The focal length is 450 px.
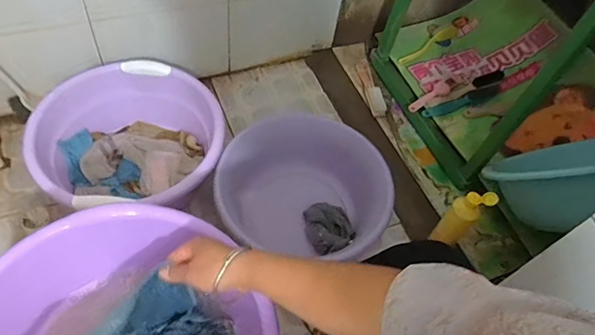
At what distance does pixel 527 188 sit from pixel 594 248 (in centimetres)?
35.0

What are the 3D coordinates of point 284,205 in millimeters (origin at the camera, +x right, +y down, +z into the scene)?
(-30, 87, 1024)

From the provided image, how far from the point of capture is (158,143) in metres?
1.05

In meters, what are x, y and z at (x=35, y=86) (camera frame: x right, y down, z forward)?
(-0.616, -0.191, 1.053)

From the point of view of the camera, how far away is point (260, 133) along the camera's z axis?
1003mm

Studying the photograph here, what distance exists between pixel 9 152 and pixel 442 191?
1.02 meters

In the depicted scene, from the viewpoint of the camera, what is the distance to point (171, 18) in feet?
3.57

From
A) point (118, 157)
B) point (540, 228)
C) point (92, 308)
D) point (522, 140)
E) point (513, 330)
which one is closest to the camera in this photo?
point (513, 330)

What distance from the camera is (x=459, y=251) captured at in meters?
1.01

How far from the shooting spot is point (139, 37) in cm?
108.8

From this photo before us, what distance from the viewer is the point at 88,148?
1.03 meters

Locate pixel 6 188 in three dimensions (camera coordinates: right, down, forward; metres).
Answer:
(-0.640, 0.047, 0.986)

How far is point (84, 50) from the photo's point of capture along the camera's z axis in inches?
41.23

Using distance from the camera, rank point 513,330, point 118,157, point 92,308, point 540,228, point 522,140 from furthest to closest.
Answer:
point 522,140 → point 118,157 → point 540,228 → point 92,308 → point 513,330

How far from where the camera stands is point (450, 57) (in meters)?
1.25

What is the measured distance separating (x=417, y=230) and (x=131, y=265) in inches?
25.78

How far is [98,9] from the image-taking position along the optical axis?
1.00m

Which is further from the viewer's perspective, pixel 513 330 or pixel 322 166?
pixel 322 166

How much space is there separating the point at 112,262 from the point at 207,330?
23.4cm

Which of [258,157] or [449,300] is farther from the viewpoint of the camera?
[258,157]

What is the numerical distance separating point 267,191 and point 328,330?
607 mm

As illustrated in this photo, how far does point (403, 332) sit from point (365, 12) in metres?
1.09

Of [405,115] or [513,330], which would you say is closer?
[513,330]
